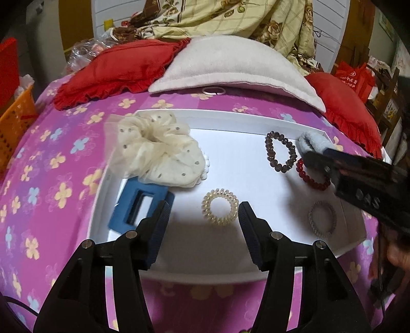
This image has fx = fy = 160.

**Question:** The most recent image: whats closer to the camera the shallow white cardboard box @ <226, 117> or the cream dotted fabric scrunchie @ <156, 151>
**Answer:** cream dotted fabric scrunchie

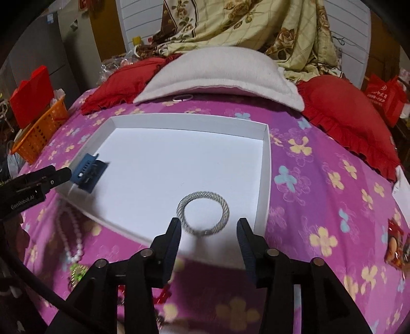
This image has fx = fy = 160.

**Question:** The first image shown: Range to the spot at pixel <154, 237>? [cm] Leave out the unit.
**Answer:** 8

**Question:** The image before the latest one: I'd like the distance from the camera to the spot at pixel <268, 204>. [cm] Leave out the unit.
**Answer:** 17

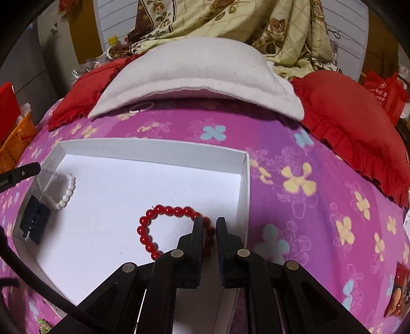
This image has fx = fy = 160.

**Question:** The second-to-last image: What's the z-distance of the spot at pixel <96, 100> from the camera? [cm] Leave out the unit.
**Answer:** 42

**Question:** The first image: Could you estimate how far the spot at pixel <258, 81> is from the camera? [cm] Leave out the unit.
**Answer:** 28

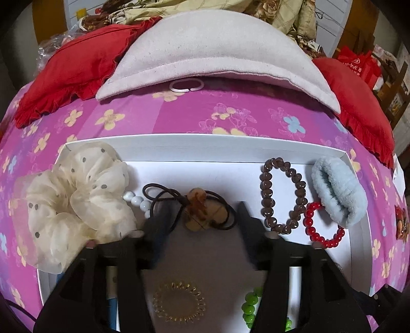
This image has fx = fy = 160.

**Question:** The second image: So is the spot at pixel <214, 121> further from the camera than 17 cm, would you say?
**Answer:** yes

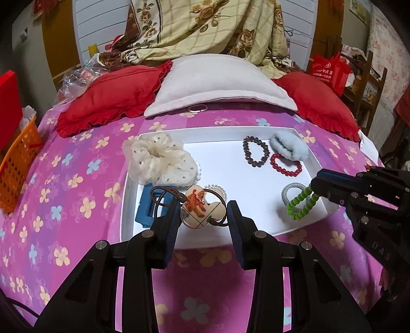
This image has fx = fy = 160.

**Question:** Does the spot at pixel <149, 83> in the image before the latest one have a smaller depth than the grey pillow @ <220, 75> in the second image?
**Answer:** yes

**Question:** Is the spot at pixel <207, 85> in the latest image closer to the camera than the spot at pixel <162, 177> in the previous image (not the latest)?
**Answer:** no

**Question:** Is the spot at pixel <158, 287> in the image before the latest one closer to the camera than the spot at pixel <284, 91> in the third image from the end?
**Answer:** yes

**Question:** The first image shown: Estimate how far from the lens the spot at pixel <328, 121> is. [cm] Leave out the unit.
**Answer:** 32

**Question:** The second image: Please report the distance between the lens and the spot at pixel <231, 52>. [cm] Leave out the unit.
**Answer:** 30

